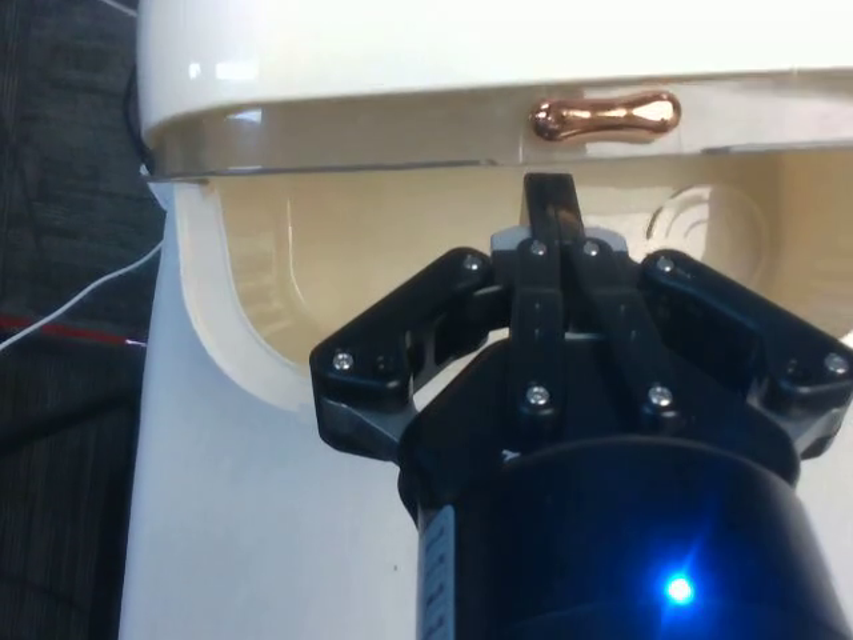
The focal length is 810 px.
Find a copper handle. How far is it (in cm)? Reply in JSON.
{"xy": [608, 118], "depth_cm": 25.1}
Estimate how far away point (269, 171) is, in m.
0.267
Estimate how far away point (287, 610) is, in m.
0.550
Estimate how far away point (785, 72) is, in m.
0.247
